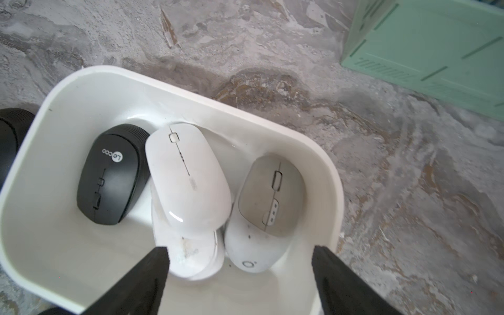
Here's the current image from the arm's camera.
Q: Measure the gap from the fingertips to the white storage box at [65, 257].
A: 6.3 in
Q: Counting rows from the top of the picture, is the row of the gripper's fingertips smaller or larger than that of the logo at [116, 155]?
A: Larger
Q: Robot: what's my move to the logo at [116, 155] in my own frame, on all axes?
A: Left by 4.8 in, up by 0.5 in, forward by 3.5 in
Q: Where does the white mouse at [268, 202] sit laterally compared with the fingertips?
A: Right by 0.9 in
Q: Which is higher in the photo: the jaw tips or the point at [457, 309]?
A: The jaw tips
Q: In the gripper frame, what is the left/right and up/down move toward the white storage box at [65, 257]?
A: Left by 5.9 in, down by 2.0 in
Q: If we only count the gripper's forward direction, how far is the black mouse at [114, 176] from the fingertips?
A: 3.1 in
